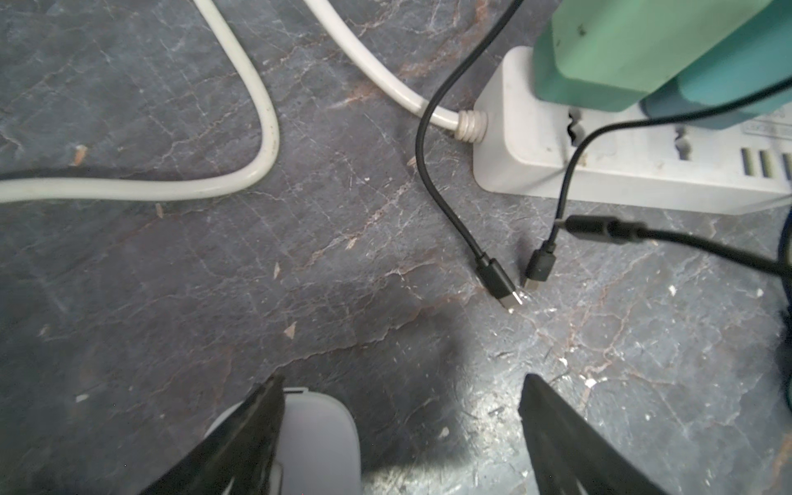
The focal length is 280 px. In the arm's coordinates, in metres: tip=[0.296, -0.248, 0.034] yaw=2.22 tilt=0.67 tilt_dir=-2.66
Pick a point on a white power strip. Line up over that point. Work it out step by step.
White power strip: at (722, 186)
Where the gripper would land: (393, 379)
Offset right in the picture: about 0.136 m
Offset up in the picture: about 0.074 m
Picture right, in the arm's axes = (cos(yaw), sin(yaw)) = (cos(2.22), sin(2.22)) = (-0.605, 0.797)
Picture up, in the arm's axes = (-sin(yaw), cos(yaw)) = (-0.797, -0.605)
Move = offset right * picture right + offset up * picture up = 0.136 * (-0.605, 0.797) + 0.074 * (-0.797, -0.605) = (-0.141, 0.064) m
Goal = tip + move = (0.296, -0.248) + (-0.141, 0.064) = (0.155, -0.184) m
Distance to move = sqrt((-0.141)^2 + 0.064^2) = 0.155 m
Lined up to begin with (within 0.02 m)? 0.155 >= 0.02, so no
